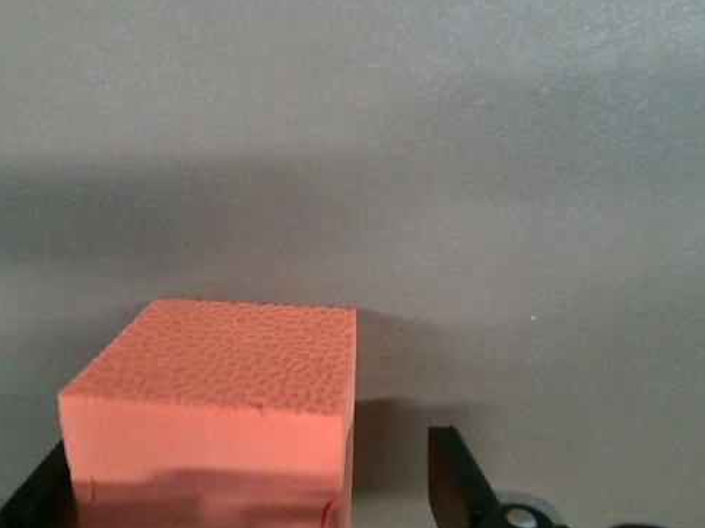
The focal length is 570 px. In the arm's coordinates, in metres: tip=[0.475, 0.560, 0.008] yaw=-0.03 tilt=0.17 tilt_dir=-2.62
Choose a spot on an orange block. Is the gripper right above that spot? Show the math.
Orange block: pixel (207, 423)
Going straight down, the gripper lands at: (264, 438)
Gap right in the picture ≈ -0.002 m
Gap up in the picture ≈ 0.032 m
Picture right, in the arm's axes = (cos(yaw), sin(yaw)) = (cos(-0.03), sin(-0.03)) = (1.000, -0.030)
Picture up, in the arm's axes = (-sin(yaw), cos(yaw)) = (0.030, 1.000)
Move = gap right × picture right + gap up × picture up = -0.002 × (1.000, -0.030) + 0.032 × (0.030, 1.000) = (-0.001, 0.032) m
Target = tip + move = (0.475, 0.560) + (-0.001, 0.032) = (0.474, 0.592) m
Distance to move = √((-0.001)² + 0.032²) = 0.032 m
Lined up (within 0.02 m)? 0.032 ≥ 0.02, so no
